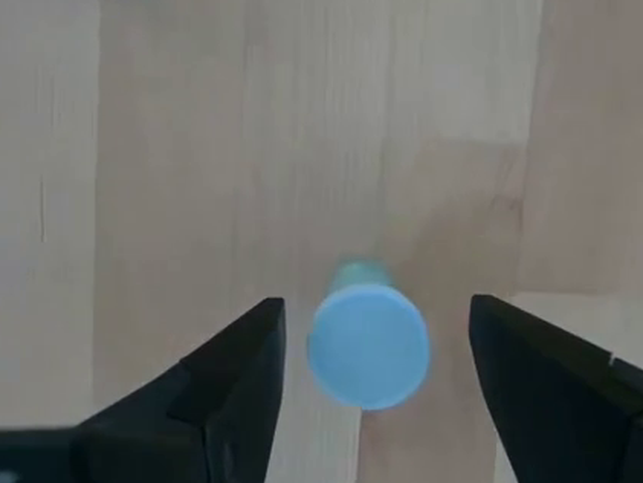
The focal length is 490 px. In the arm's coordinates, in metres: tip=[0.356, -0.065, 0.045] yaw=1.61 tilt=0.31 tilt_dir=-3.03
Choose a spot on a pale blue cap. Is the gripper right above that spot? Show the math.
Pale blue cap: pixel (370, 338)
Where the gripper would land: (382, 322)
Offset right in the picture ≈ -0.003 m
Offset up in the picture ≈ -0.001 m
Picture right, in the arm's axes = (cos(yaw), sin(yaw)) = (cos(1.61), sin(1.61)) = (-0.039, 0.999)
Picture up, in the arm's axes = (-sin(yaw), cos(yaw)) = (-0.999, -0.039)
Move = offset right × picture right + offset up × picture up = -0.003 × (-0.039, 0.999) + (-0.001) × (-0.999, -0.039) = (0.001, -0.003) m
Target = tip + move = (0.356, -0.065) + (0.001, -0.003) = (0.357, -0.068) m
Length of the move = √(0.001² + (-0.003)²) = 0.003 m
Lined up (within 0.02 m)? 0.003 < 0.02, so yes
